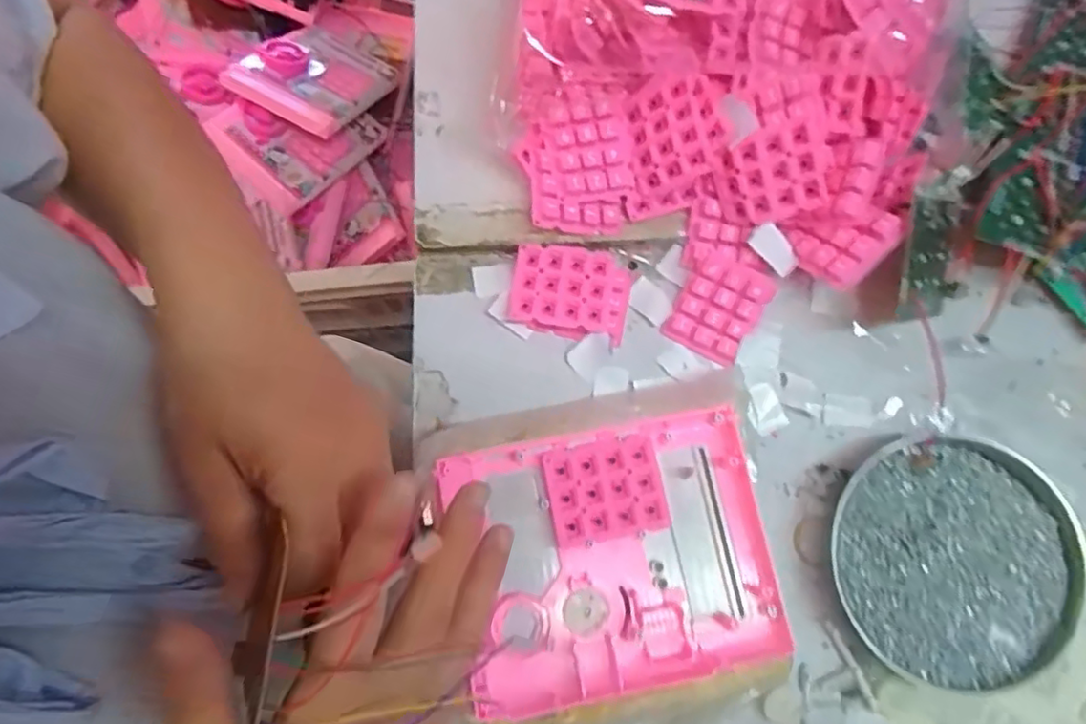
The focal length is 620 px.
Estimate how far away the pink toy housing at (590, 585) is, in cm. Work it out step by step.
Edges: (472, 681), (788, 620)
True size ≈ 16.8 cm
Size in the image = √((788 − 472)² + (681 − 620)²) = 322 px
Depth = focal length × true size ÷ size in the image = 620 × 16.8 ÷ 322 = 32.3 cm
